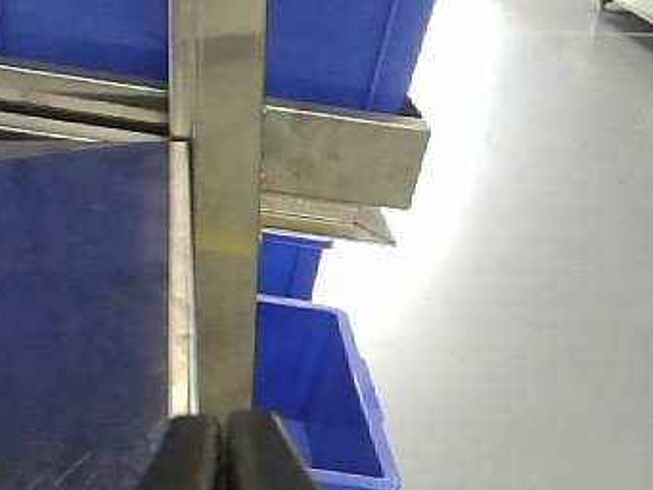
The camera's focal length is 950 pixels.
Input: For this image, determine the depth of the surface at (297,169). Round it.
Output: Roughly 73 cm.
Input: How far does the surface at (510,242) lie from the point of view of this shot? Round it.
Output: Roughly 235 cm.
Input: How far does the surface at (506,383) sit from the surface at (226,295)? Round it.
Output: Roughly 121 cm.
